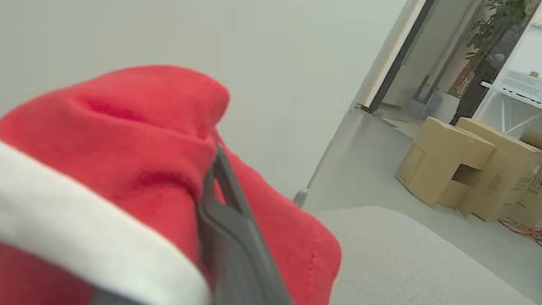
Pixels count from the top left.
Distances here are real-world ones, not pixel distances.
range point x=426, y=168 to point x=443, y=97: 2.2 m
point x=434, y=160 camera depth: 2.6 m
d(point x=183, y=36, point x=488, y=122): 3.3 m
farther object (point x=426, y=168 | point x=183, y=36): point x=426, y=168
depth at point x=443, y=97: 4.5 m
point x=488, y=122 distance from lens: 3.5 m
